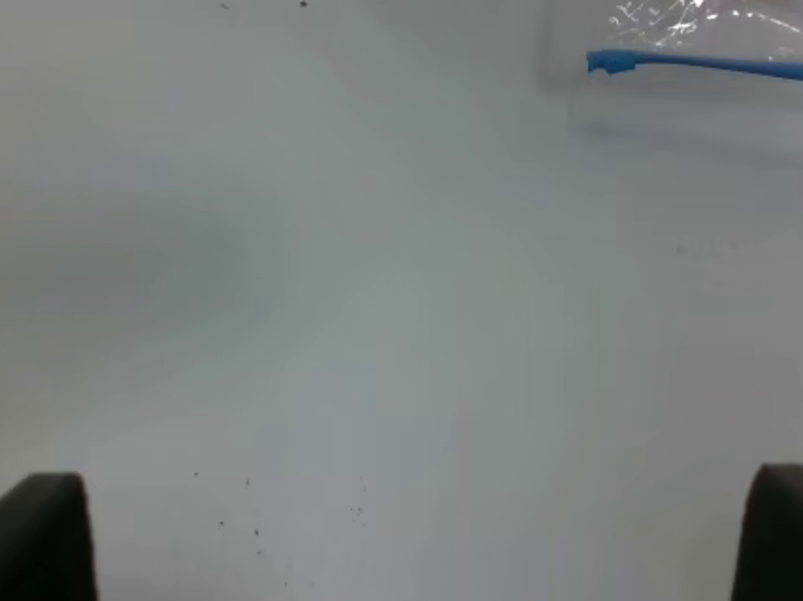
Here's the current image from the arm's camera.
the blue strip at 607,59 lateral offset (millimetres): right by 94
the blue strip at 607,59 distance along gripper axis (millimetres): 386
